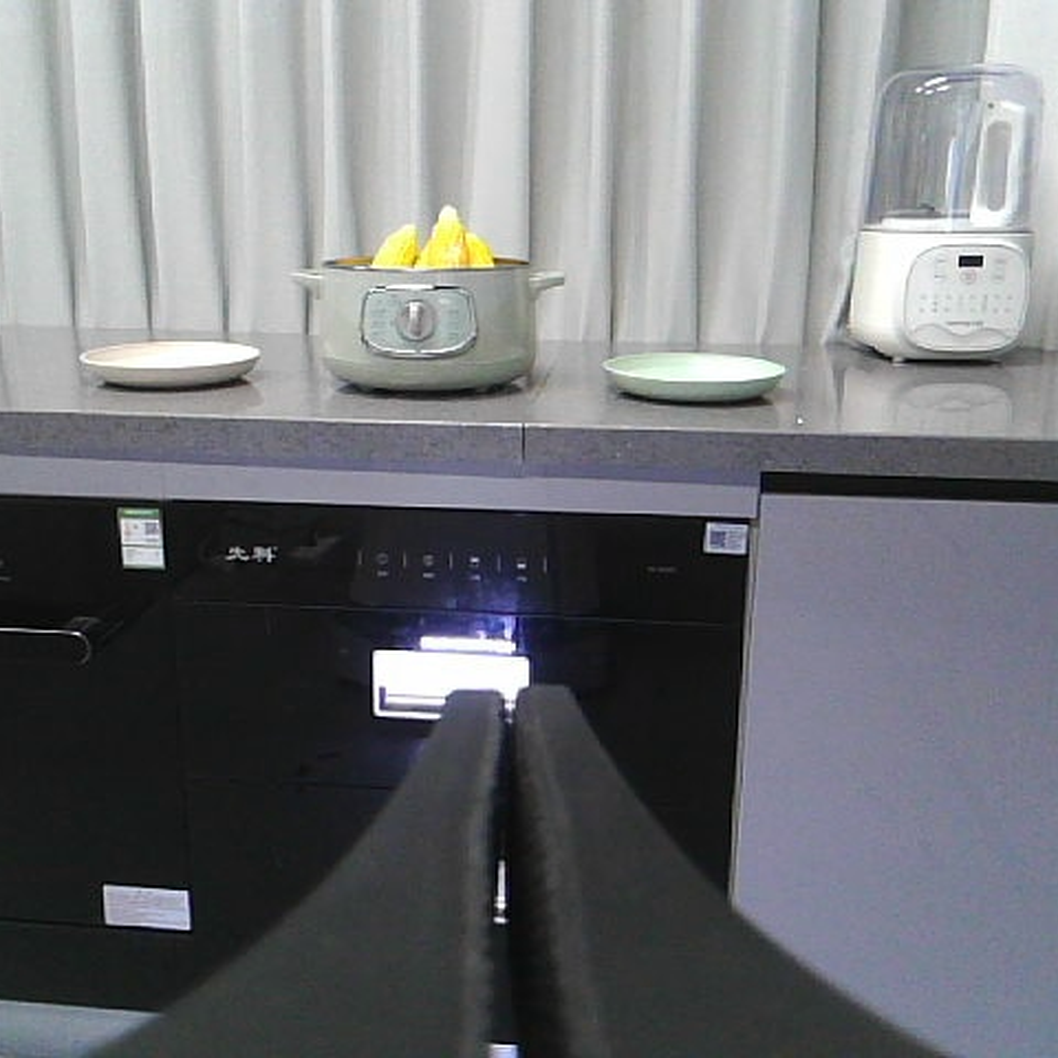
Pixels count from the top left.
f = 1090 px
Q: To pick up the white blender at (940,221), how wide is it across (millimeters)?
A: Roughly 208 mm.
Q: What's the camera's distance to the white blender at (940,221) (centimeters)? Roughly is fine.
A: Roughly 141 cm.
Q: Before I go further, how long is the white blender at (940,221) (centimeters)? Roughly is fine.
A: Roughly 36 cm.
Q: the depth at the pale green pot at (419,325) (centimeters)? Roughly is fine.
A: Roughly 117 cm.
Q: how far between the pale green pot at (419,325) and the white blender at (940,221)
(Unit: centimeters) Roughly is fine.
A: Roughly 71 cm.
